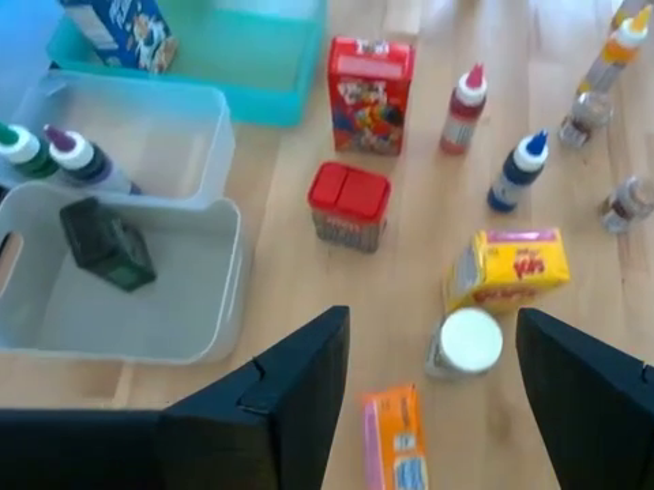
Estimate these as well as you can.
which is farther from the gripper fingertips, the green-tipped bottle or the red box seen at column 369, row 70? The green-tipped bottle
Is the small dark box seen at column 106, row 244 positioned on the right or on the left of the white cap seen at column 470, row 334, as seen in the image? Left
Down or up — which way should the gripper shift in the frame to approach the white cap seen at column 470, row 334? Down
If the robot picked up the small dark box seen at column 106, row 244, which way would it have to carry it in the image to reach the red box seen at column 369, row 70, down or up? Up
